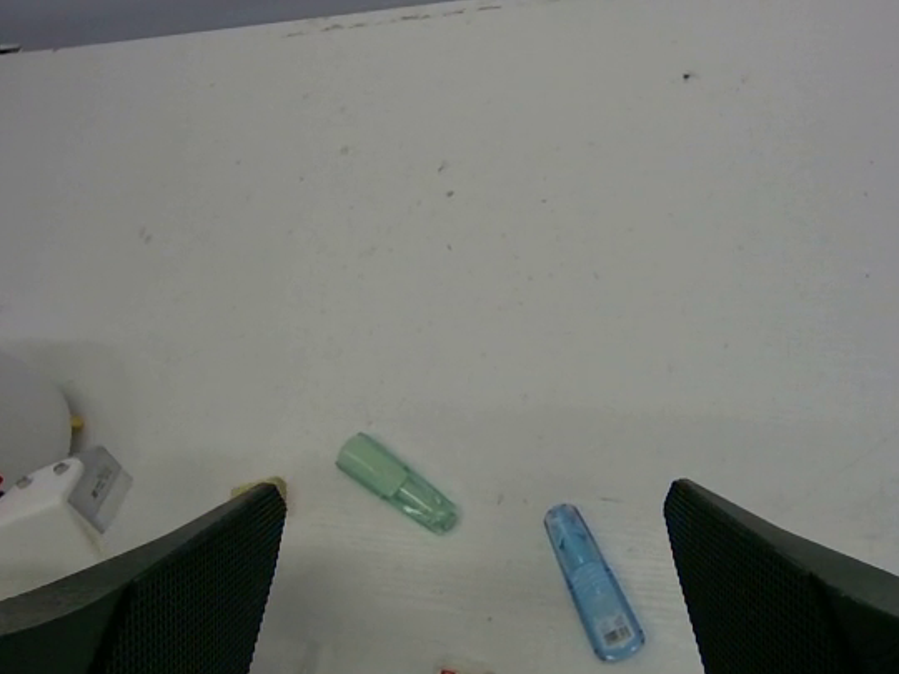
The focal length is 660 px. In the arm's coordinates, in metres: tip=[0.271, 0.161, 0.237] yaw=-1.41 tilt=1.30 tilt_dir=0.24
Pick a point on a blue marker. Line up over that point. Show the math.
Blue marker: at (616, 636)
Going straight down, the gripper lands at: (586, 602)
Gap right in the picture ≈ 0.015 m
Gap up in the picture ≈ -0.017 m
Picture right, in the arm's axes = (cos(yaw), sin(yaw)) = (cos(-1.41), sin(-1.41)) = (0.160, -0.987)
Picture up, in the arm's axes = (-sin(yaw), cos(yaw)) = (0.987, 0.160)
Move = gap right · picture right + gap up · picture up = 0.015 · (0.160, -0.987) + (-0.017) · (0.987, 0.160) = (-0.014, -0.018) m
Goal = tip + move = (0.271, 0.161) + (-0.014, -0.018) = (0.257, 0.143) m
Distance to move = √((-0.014)² + (-0.018)²) = 0.023 m
Lined up before the move (within 0.02 m)? 0.023 ≥ 0.02, so no
